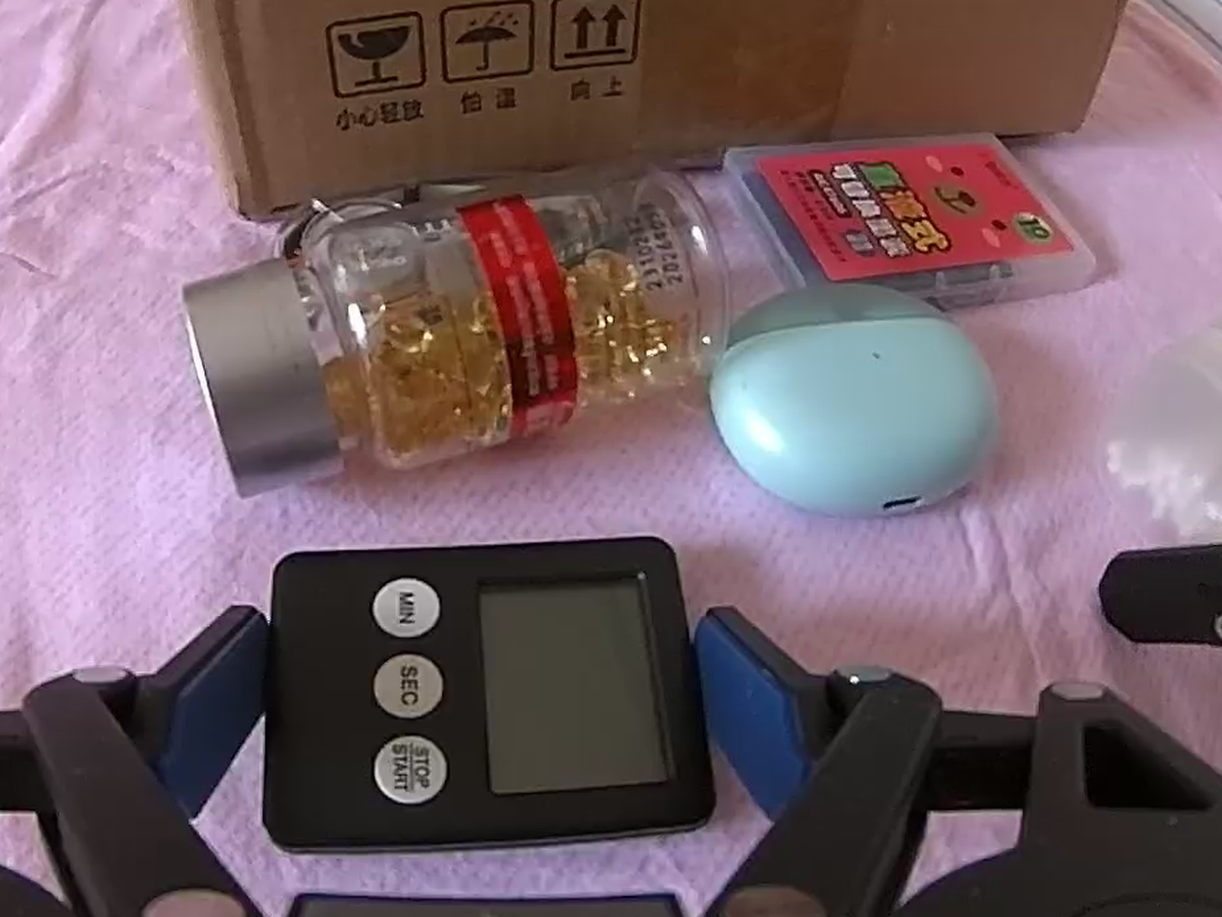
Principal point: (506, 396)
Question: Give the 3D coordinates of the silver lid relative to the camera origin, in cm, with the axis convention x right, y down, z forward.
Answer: (-3.8, -0.9, 15.3)

